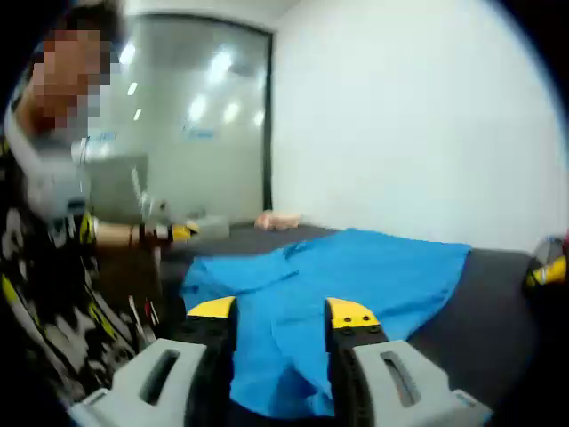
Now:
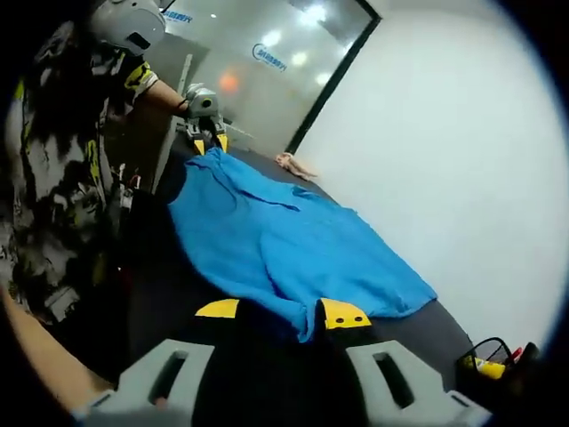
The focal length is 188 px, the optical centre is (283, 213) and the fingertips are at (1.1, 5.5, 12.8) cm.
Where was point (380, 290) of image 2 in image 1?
[410, 305]
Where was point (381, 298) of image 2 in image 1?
[415, 310]
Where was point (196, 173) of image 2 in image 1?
[192, 300]
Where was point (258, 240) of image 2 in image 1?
[271, 336]
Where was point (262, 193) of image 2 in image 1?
[257, 281]
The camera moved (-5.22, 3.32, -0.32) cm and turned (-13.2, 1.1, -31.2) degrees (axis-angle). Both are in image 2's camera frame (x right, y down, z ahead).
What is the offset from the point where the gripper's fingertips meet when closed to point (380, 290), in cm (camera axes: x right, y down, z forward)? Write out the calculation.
In image 1: (410, 305)
Lens distortion: too large to triangulate
Depth by eye ≈ 23.0 cm
Right of the camera ≈ 14.0 cm
Down from the camera ≈ 11.2 cm
Offset = (right, down, depth) − fingertips = (14.0, 11.2, 23.0) − (1.1, 5.5, 12.8) = (12.9, 5.7, 10.2) cm
If I closed now, would that point be between the fingertips? no
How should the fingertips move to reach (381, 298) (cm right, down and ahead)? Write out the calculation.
In image 1: (415, 310)
Lens distortion: too large to triangulate
Depth by eye ≈ 22.3 cm
Right of the camera ≈ 14.1 cm
Down from the camera ≈ 12.2 cm
Offset = (right, down, depth) − fingertips = (14.1, 12.2, 22.3) − (1.1, 5.5, 12.8) = (13.0, 6.7, 9.5) cm
If I closed now, would that point be between the fingertips? no
